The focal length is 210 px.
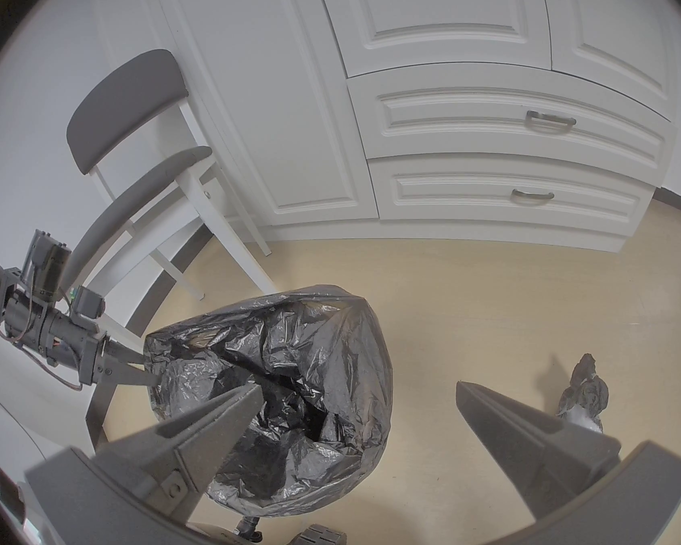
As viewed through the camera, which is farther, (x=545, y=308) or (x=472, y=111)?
(x=545, y=308)

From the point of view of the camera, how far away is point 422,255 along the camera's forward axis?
0.562 metres

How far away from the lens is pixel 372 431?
0.141 metres

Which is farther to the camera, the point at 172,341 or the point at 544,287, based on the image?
the point at 544,287

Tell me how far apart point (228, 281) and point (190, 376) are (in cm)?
62.6

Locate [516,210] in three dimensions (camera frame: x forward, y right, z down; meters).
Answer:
(0.410, 0.436, -0.162)

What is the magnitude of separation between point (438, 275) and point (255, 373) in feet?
1.522

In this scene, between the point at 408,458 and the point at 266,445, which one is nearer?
the point at 266,445

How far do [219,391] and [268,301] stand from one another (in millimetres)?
130

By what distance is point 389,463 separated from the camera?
0.271 metres

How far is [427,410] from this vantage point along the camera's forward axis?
12.37 inches

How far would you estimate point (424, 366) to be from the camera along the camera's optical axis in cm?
37.1

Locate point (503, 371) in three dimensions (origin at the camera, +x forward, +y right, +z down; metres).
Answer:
(0.306, 0.311, 0.187)

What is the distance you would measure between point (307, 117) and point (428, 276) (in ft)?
1.596

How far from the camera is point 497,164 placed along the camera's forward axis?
0.358 meters

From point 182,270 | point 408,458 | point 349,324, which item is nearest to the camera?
point 349,324

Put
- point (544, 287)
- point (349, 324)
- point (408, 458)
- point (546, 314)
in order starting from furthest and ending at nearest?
point (544, 287) > point (546, 314) > point (408, 458) > point (349, 324)

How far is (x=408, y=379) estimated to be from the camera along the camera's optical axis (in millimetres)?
364

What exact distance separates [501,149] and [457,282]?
1.054 feet

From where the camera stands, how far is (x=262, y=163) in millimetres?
560

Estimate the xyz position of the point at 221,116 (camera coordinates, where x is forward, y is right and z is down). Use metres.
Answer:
(0.457, -0.332, -0.430)

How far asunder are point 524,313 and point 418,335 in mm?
254

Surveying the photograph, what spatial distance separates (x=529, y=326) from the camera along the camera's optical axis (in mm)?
338
